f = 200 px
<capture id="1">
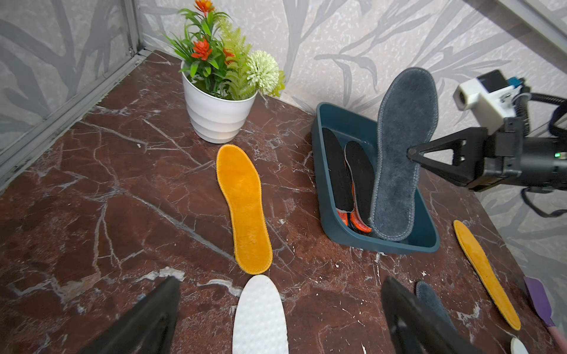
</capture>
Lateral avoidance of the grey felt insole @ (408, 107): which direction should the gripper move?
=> Left.
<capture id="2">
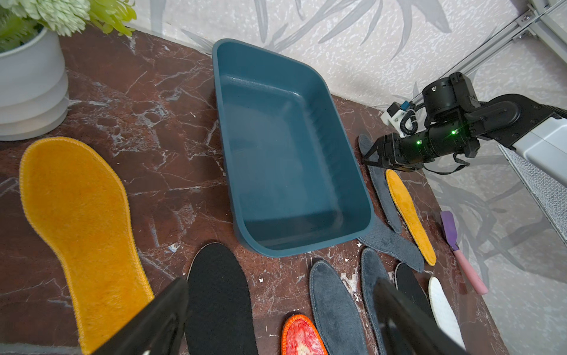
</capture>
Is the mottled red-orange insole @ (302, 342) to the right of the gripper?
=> Yes.
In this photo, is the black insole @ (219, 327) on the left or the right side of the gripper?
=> Left.
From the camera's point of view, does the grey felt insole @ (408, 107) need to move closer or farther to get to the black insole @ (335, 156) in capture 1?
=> Farther.
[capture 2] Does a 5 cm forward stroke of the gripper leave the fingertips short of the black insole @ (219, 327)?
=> Yes.
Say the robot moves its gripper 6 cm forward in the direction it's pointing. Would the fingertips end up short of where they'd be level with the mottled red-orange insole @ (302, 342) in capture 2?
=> Yes.
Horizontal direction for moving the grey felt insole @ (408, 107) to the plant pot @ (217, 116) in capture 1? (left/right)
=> Left.
